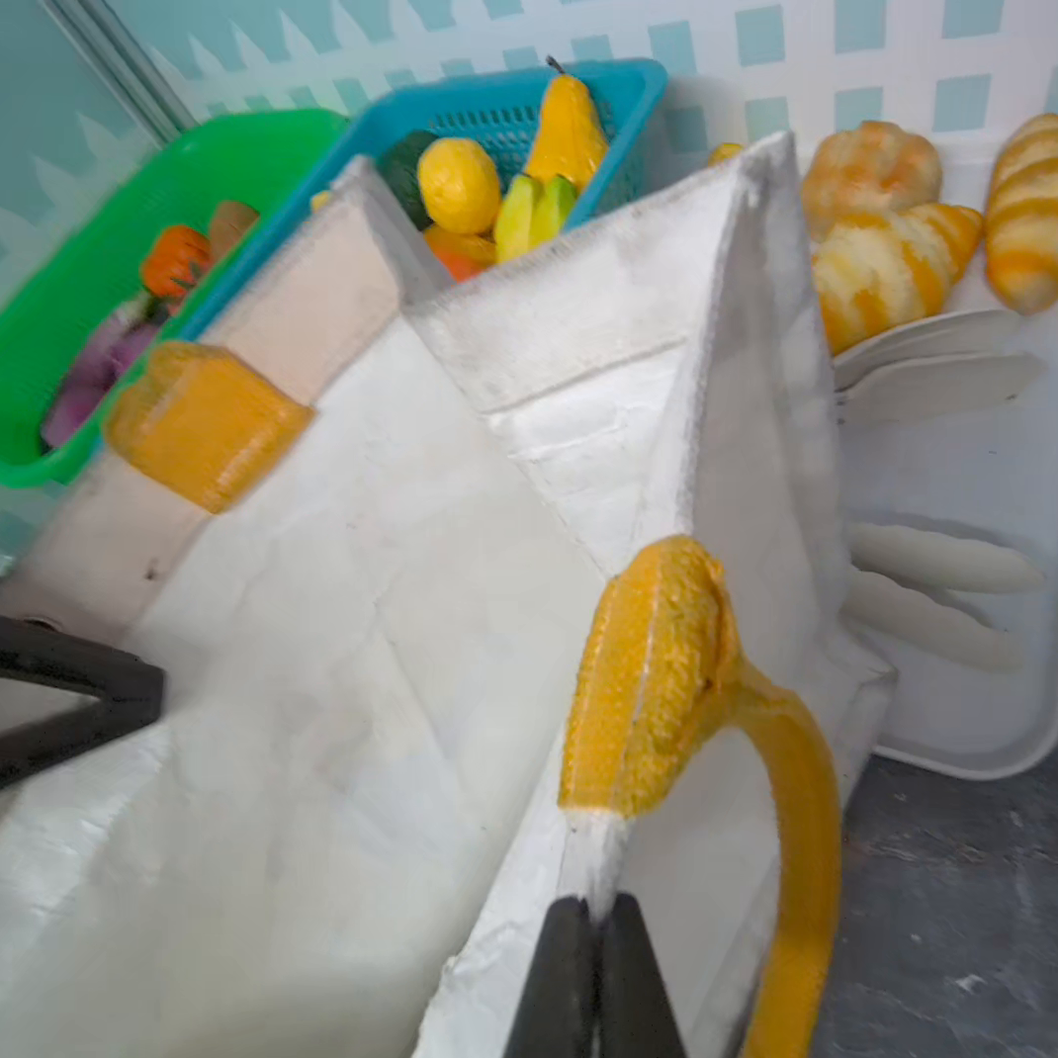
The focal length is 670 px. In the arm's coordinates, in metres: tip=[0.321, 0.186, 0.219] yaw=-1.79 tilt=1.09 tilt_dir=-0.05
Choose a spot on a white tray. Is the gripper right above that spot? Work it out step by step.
White tray: at (985, 476)
Where the gripper would land: (754, 1007)
Error right in the image ≈ 0.143 m
Error up in the image ≈ 0.205 m
Image right, in the arm's axes = (cos(yaw), sin(yaw)) = (cos(-1.79), sin(-1.79)) = (-0.217, -0.976)
Image up, in the arm's axes = (-sin(yaw), cos(yaw)) = (0.976, -0.217)
Move = error right * image right + error up * image up = 0.143 * (-0.217, -0.976) + 0.205 * (0.976, -0.217) = (0.169, -0.184) m
Target = tip + move = (0.321, 0.186) + (0.169, -0.184) = (0.490, 0.002) m
Length of the move = sqrt(0.169^2 + (-0.184)^2) = 0.250 m
Lined up (within 0.02 m)? 0.250 >= 0.02, so no
